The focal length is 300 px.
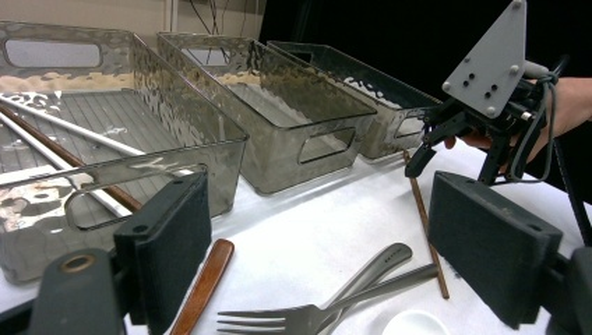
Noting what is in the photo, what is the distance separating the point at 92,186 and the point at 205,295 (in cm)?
9.4

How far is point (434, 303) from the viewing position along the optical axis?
9.52 inches

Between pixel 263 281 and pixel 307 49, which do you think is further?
pixel 307 49

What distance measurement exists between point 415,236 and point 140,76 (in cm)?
36.7

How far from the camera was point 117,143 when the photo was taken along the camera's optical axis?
0.947ft

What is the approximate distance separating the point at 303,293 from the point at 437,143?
0.223 meters

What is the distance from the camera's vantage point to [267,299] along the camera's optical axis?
208mm

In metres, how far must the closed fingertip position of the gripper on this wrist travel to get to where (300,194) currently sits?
0.200

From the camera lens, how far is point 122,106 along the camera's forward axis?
1.178 ft

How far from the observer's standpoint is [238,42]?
0.486m

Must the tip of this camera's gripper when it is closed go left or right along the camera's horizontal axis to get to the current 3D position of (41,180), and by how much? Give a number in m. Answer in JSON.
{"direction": "left", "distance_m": 0.134}

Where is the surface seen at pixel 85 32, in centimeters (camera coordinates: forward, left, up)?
(33.6, 23.5, 15.1)

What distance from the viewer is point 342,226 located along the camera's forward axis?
0.289 m

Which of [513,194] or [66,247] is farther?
[513,194]

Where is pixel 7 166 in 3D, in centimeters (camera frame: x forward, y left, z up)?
(24.0, 23.0, 0.1)

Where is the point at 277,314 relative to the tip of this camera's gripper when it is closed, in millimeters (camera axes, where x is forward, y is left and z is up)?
(82, 22, -88)

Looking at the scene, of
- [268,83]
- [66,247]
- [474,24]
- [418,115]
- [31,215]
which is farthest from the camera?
[474,24]

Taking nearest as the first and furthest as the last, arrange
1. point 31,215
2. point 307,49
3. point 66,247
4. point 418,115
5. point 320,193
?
point 31,215, point 66,247, point 320,193, point 418,115, point 307,49

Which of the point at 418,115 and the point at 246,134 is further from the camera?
the point at 418,115

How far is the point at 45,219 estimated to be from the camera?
15.9 cm

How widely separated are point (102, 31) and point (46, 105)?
0.103 m

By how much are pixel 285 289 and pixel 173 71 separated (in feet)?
0.750

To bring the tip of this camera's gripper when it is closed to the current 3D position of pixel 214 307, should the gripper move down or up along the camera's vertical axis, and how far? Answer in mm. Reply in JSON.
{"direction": "down", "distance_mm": 82}

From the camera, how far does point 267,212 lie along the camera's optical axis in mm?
278

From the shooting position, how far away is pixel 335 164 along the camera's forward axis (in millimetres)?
352

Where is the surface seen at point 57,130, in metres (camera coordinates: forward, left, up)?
(0.293, 0.233, 0.036)

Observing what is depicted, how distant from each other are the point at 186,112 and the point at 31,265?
172mm
